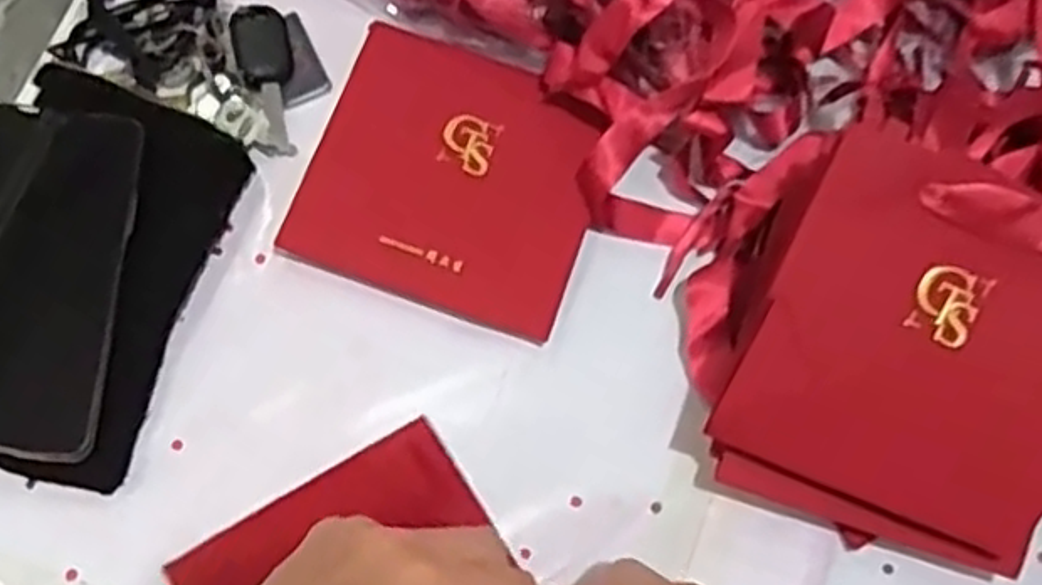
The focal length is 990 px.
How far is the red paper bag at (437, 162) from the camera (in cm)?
50.1
